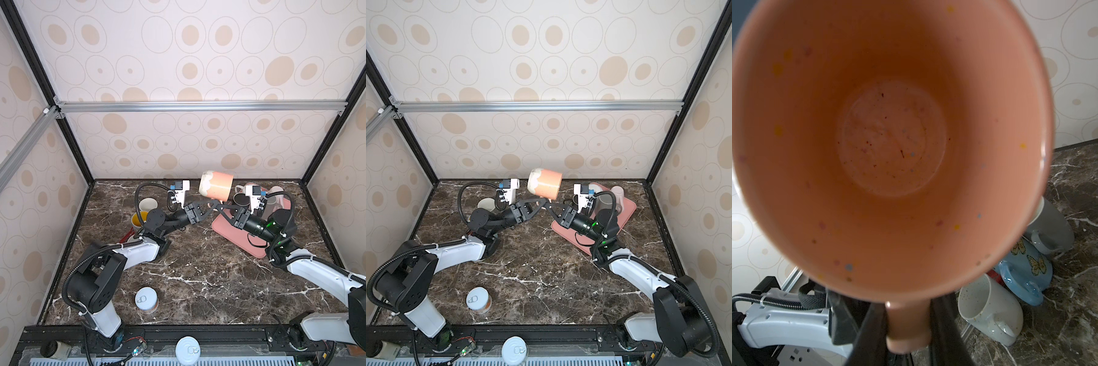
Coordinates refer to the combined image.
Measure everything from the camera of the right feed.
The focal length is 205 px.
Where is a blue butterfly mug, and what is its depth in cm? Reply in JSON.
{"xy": [1027, 272], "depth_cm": 37.4}
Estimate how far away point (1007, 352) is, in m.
0.38
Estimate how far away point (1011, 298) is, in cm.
39.1
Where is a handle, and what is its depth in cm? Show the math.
Pixel: (907, 326)
Opposite edges: (888, 326), (929, 325)
Apparent size = √((929 − 888)² + (326 − 325)²) = 41 px
Physical size ≈ 1.4 cm
Depth = focal length × physical size / apparent size = 205 × 1.4 / 41 = 7.0 cm
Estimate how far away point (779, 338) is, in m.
0.28
